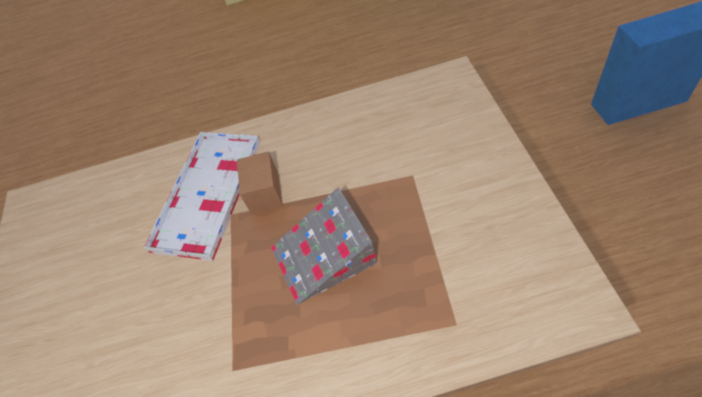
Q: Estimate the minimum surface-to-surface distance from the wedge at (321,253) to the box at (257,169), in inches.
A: 3.4 inches.
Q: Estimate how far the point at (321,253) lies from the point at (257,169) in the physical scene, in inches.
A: 10.0 inches.
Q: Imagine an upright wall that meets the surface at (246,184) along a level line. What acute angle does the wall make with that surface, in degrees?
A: 90°.
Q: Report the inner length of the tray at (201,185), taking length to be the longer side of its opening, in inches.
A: 13.2 inches.
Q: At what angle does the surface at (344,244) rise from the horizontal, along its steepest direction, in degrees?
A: 27°.
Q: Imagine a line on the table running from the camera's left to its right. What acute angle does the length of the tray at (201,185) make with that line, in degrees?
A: 78°.
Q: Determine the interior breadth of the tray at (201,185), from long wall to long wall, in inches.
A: 6.2 inches.
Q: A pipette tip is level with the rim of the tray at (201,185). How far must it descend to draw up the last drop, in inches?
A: 0.9 inches.
